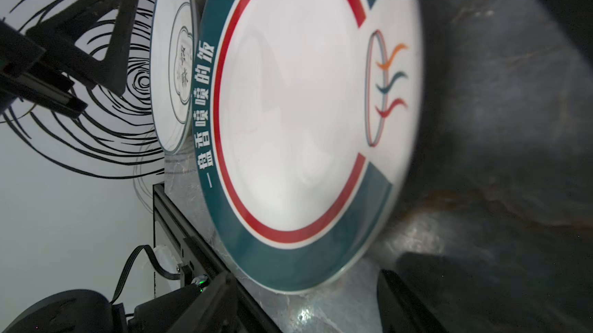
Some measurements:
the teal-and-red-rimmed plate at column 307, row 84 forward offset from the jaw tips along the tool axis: 6 centimeters
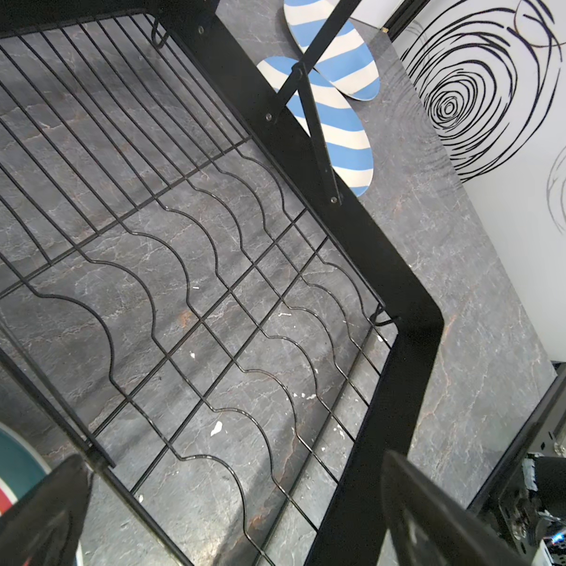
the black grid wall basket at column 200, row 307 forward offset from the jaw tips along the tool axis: 16 centimeters
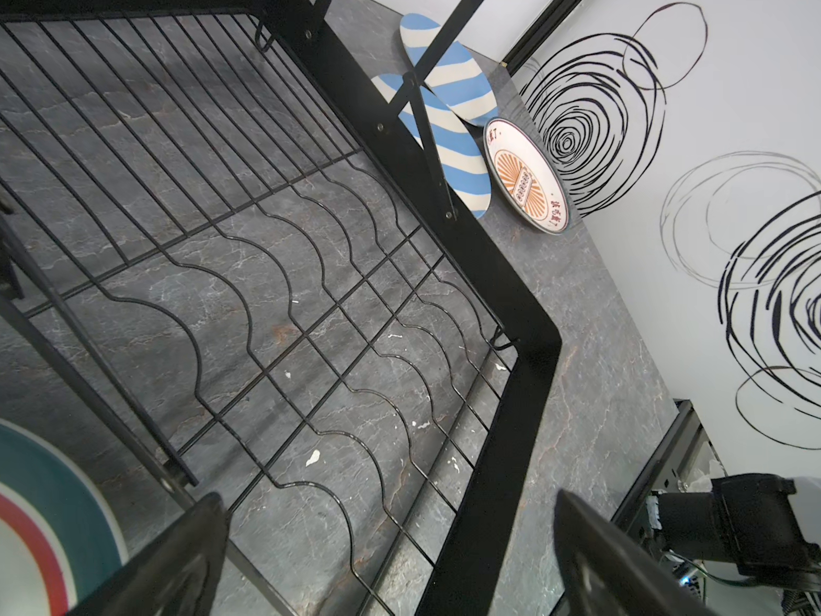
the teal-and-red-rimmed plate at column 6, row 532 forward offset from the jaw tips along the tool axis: 3 centimeters
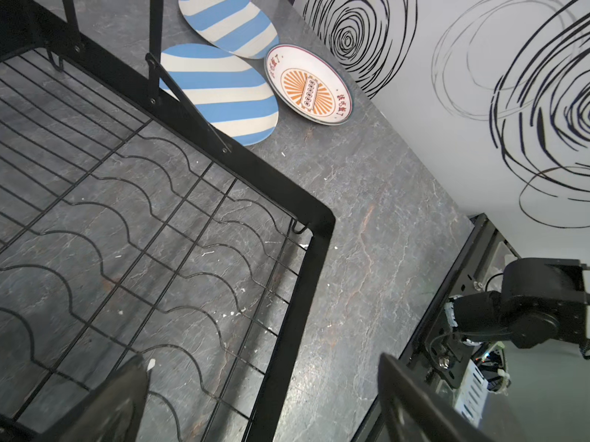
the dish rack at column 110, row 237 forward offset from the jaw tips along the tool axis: 16 centimeters
